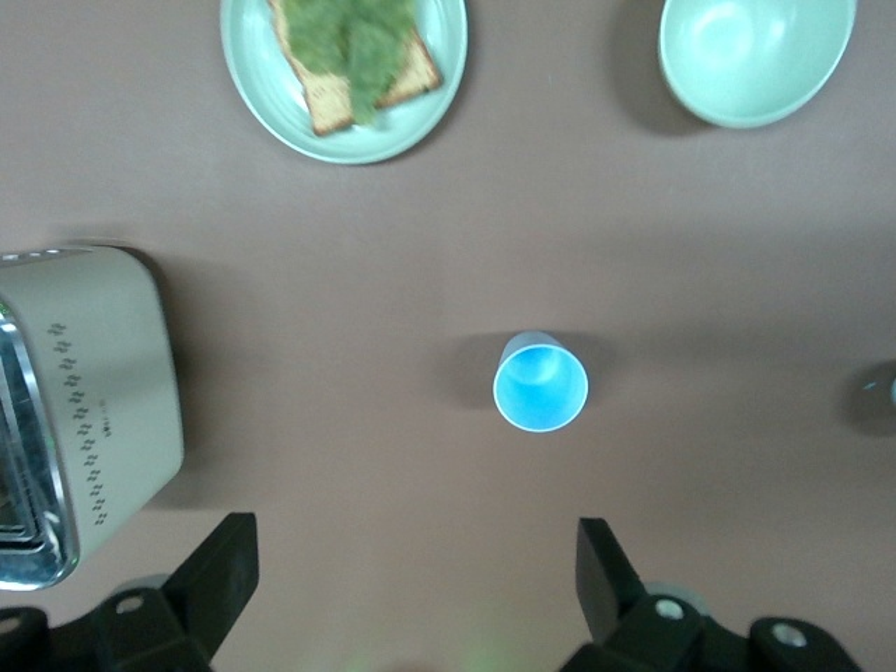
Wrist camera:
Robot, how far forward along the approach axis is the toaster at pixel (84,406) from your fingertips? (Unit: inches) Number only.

9.8

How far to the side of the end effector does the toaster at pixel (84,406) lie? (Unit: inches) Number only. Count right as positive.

-10.8

